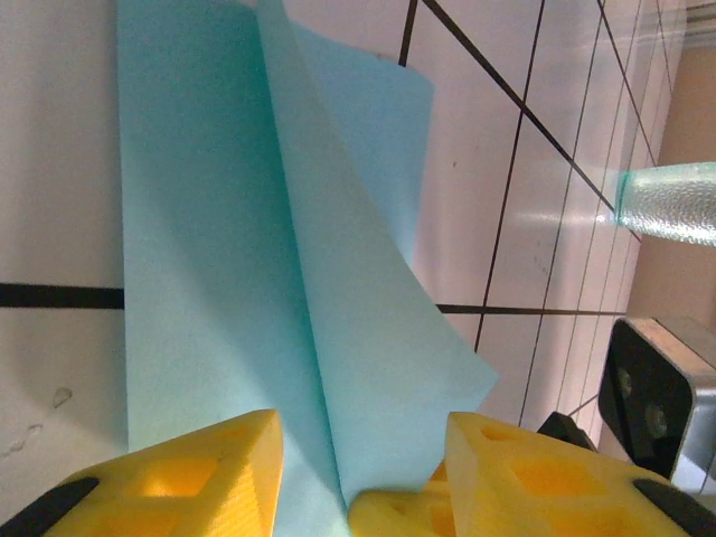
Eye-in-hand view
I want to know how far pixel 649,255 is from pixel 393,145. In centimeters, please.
Approximately 65.1 cm.

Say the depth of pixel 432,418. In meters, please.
Approximately 0.130 m.

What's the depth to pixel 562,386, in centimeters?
Approximately 37.6 cm.

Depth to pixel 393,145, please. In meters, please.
Approximately 0.139 m.

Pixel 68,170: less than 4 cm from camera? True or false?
False.

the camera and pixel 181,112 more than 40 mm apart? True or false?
True.

